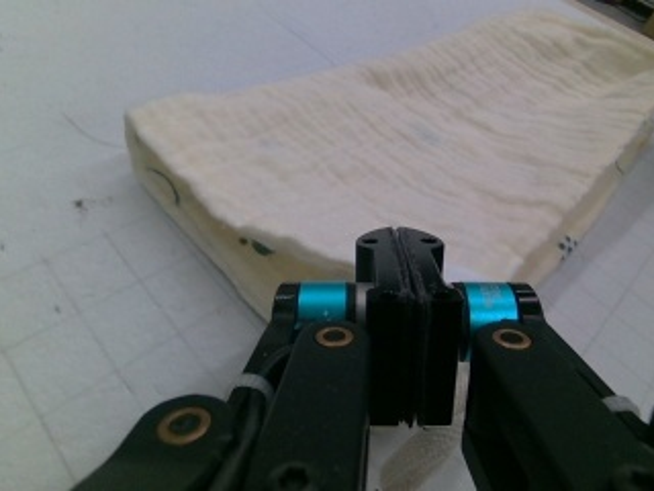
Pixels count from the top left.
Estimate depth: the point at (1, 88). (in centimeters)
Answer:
approximately 19.7 centimetres
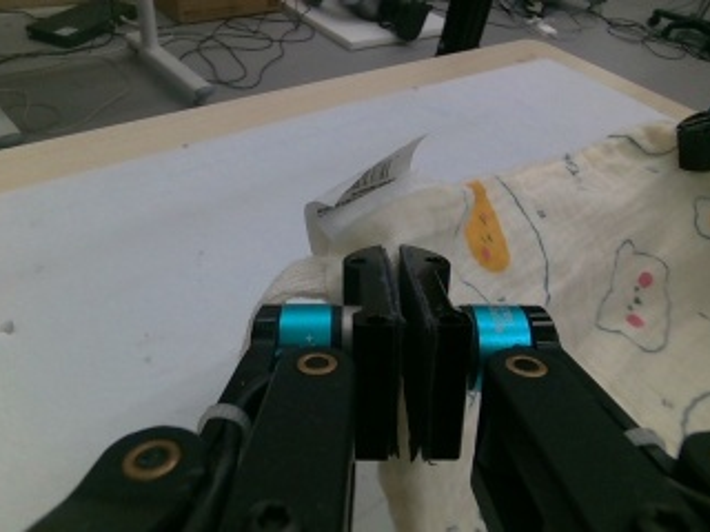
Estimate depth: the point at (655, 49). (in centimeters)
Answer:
approximately 274.2 centimetres
